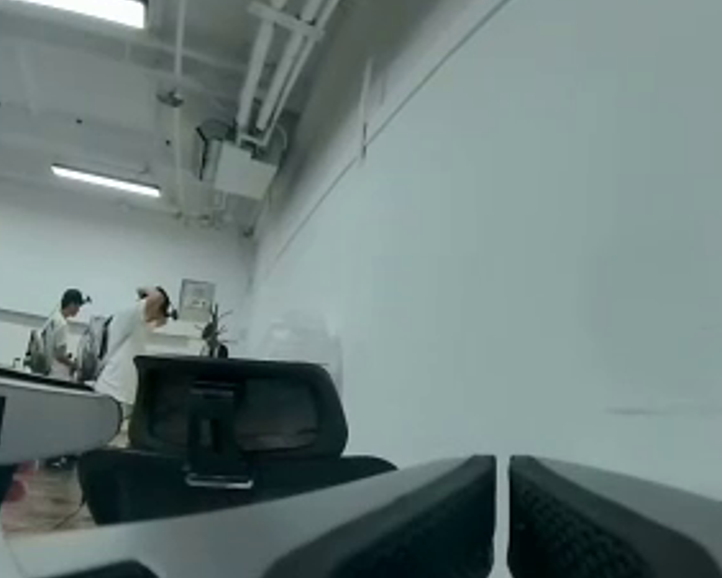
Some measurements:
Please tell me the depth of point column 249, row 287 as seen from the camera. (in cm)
586.4 centimeters
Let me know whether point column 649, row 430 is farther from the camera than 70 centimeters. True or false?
false
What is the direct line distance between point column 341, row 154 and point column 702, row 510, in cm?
232.6 centimeters
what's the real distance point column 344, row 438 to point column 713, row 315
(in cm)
58.2 centimeters
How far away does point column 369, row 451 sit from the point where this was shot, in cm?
131.0 centimeters
